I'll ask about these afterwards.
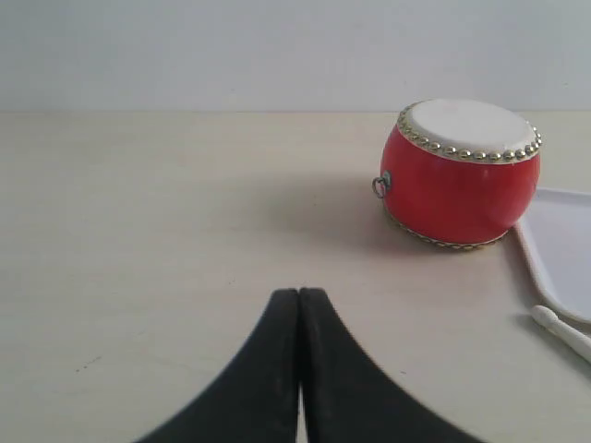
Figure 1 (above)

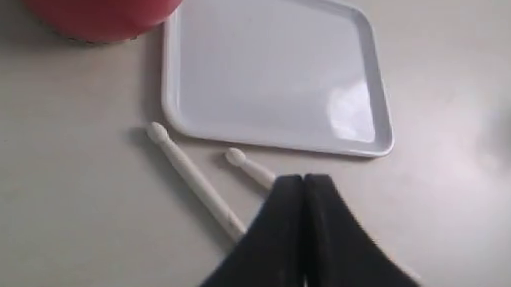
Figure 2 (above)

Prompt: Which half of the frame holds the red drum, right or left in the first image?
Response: right

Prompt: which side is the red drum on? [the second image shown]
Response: left

